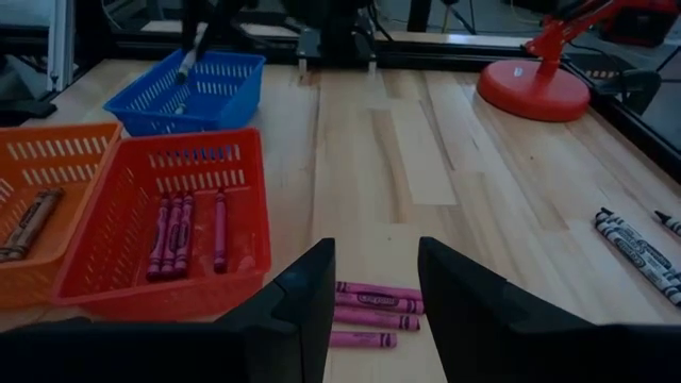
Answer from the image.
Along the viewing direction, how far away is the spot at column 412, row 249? approximately 282 mm
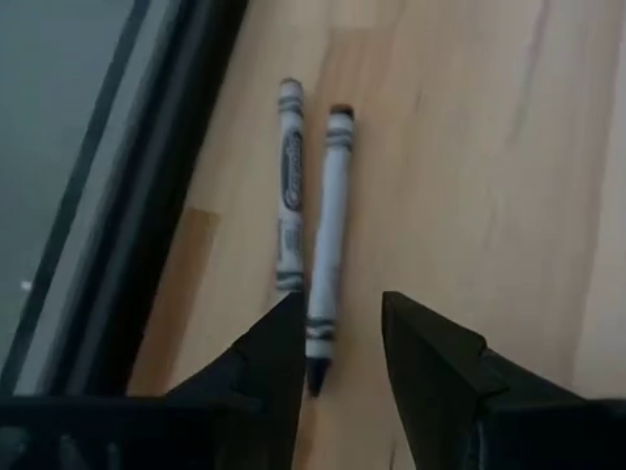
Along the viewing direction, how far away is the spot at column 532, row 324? approximately 111 mm
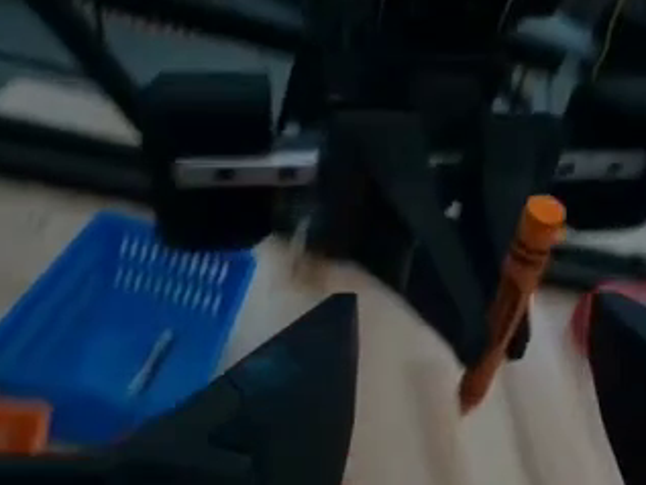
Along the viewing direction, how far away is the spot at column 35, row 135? approximately 597 mm
